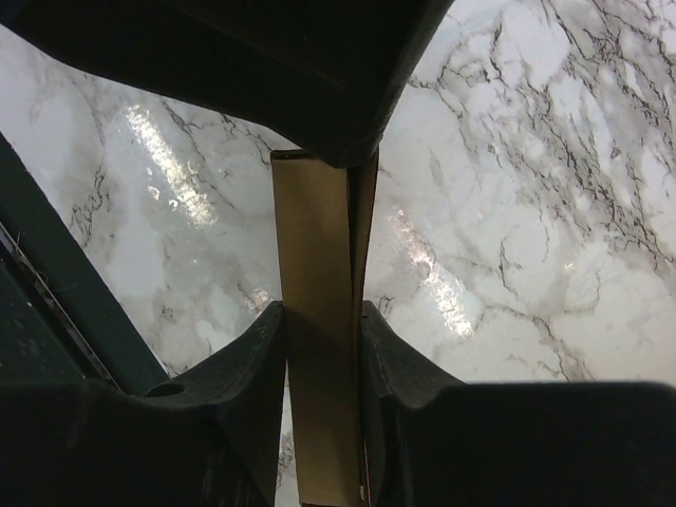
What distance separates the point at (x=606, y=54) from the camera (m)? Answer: Its depth is about 0.216 m.
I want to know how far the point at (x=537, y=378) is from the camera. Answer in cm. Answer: It's roughly 24.2 cm from the lens.
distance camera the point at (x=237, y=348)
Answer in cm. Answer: About 10.0 cm.
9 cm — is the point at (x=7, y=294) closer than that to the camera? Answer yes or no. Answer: No
